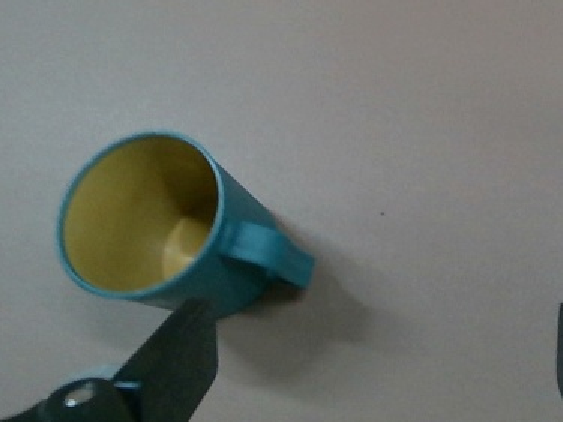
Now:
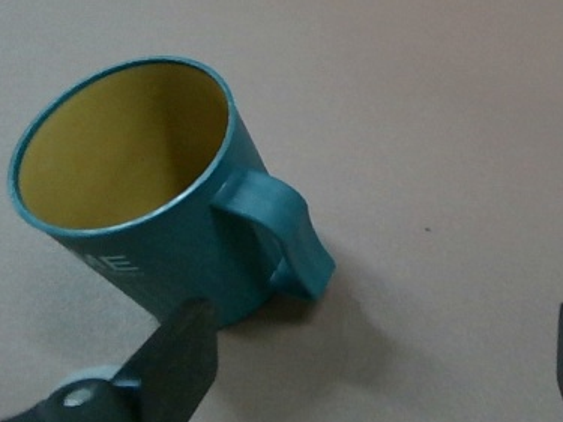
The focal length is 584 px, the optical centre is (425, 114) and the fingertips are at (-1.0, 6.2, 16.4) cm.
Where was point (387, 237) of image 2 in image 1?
[349, 222]
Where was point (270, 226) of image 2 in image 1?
[266, 263]
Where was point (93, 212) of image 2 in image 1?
[120, 251]
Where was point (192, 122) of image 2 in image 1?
[182, 170]
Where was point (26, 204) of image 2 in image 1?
[77, 270]
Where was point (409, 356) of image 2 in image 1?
[383, 317]
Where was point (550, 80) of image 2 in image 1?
[473, 65]
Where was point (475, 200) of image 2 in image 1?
[418, 184]
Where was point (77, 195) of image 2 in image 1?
[105, 239]
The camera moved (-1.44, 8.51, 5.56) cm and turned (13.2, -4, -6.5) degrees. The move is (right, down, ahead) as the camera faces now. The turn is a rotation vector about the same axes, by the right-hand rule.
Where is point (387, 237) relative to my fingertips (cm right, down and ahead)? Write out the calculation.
In image 1: (349, 222)
Lens distortion: small
With the camera's turn undone = (349, 222) rotated by (-13.2, 4, 6.5) degrees = (366, 360)
Disparity in y = 360 - 237 = 123 px
Pixels from centre = 360 - 114 = 246 px
Depth = (focal length * move down - pixels from centre * move ahead) / disparity = (584 * 8.51 - 246 * 5.56) / 123 = (4969.84 - 1367.76) / 123 = 3602.08 / 123 = 29.3 cm
Right of the camera = (x - centre x) * depth / focal length = (387 - 425) * 29.3 / 584 = -1.9 cm
Down from the camera = (y - centre y) * depth / focal length = (237 - 114) * 29.3 / 584 = 6.2 cm
Offset = (right, down, depth) - fingertips = (-1.9, 6.2, 29.3) - (-1.0, 6.2, 16.4) = (-0.9, 0.0, 12.9) cm
If I closed now, would that point be between the fingertips? no
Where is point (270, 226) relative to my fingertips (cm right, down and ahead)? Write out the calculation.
In image 1: (266, 263)
Lens distortion: small
With the camera's turn undone = (266, 263) rotated by (-13.2, 4, 6.5) degrees = (273, 395)
Disparity in y = 395 - 226 = 169 px
Pixels from centre = 395 - 114 = 281 px
Depth = (focal length * move down - pixels from centre * move ahead) / disparity = (584 * 8.51 - 281 * 5.56) / 169 = (4969.84 - 1562.36) / 169 = 3407.48 / 169 = 20.2 cm
Right of the camera = (x - centre x) * depth / focal length = (270 - 425) * 20.2 / 584 = -5.4 cm
Down from the camera = (y - centre y) * depth / focal length = (226 - 114) * 20.2 / 584 = 3.9 cm
Offset = (right, down, depth) - fingertips = (-5.4, 3.9, 20.2) - (-1.0, 6.2, 16.4) = (-4.4, -2.3, 3.8) cm
If I closed now, would that point be between the fingertips? no
